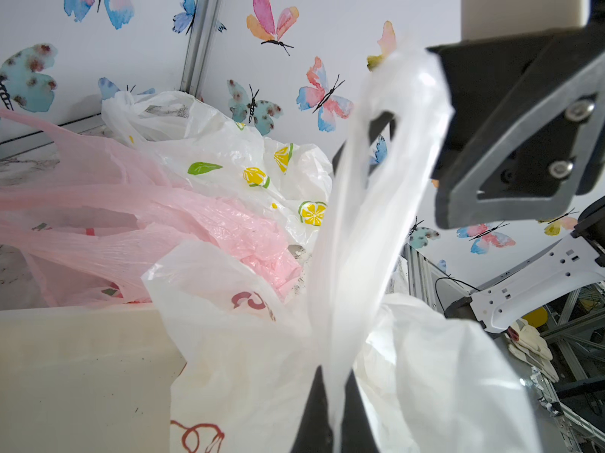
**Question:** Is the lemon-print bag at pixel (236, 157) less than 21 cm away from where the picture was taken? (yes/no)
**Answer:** No.

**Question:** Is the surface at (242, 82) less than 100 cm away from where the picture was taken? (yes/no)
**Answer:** Yes.

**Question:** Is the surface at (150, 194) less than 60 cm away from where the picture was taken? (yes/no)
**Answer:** Yes.

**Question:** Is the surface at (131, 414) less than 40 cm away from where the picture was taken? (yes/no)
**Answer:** Yes.

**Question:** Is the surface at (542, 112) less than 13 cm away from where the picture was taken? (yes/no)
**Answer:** Yes.

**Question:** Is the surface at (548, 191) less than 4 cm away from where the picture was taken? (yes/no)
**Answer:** No.

